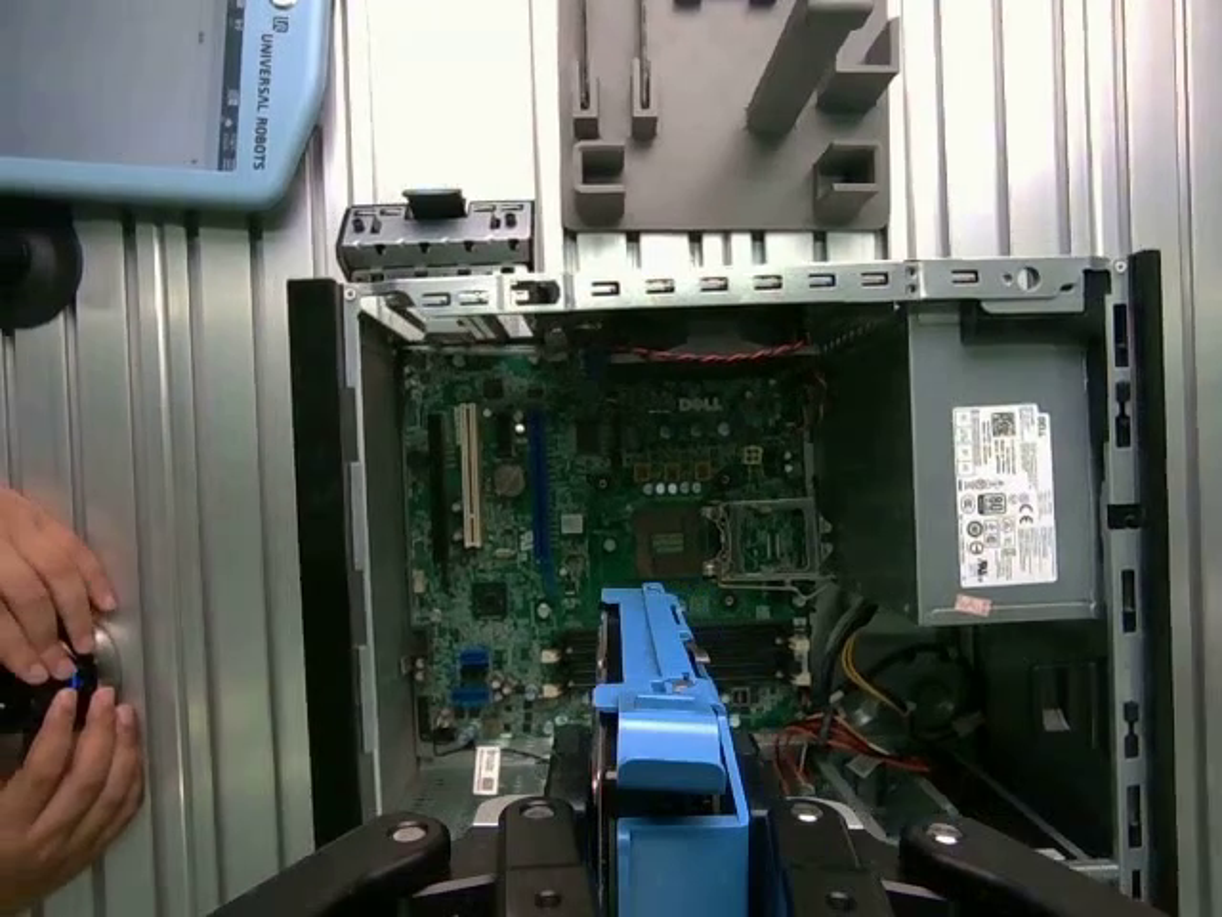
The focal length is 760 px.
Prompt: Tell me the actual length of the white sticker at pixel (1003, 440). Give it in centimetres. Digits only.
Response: 7.8

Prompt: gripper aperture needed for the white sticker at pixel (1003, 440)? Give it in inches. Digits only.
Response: 1.7

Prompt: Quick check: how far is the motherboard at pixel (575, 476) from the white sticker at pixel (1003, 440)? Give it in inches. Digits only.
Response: 9.3

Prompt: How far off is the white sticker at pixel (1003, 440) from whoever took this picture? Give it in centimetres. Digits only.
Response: 32.5

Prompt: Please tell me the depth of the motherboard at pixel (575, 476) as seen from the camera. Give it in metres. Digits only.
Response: 0.463

